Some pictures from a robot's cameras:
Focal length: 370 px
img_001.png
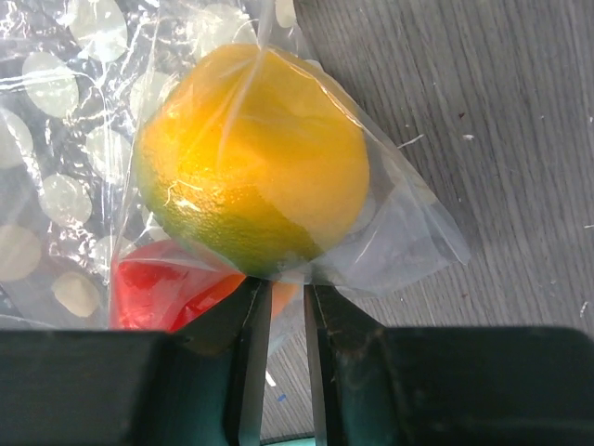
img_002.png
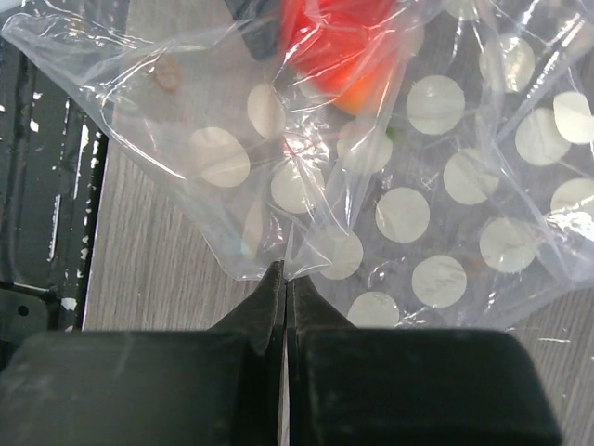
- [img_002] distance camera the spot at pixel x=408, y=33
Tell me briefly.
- Estimated at 18.2 centimetres.
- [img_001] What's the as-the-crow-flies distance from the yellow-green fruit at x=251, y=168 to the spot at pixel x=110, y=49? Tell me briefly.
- About 11.1 centimetres apart.
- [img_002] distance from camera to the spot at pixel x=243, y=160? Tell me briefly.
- 19.3 centimetres.
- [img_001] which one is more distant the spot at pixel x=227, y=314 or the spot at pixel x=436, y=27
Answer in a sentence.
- It's the spot at pixel x=436, y=27.
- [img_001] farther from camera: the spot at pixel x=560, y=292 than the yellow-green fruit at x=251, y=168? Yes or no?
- Yes
